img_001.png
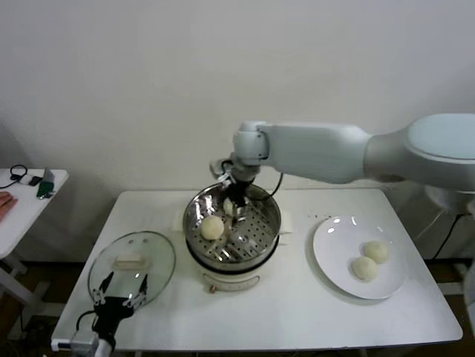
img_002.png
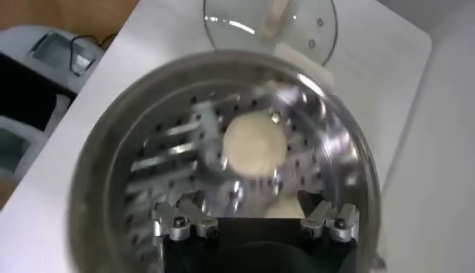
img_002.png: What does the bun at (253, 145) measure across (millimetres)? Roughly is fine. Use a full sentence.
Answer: The width of the bun at (253, 145) is 73mm.
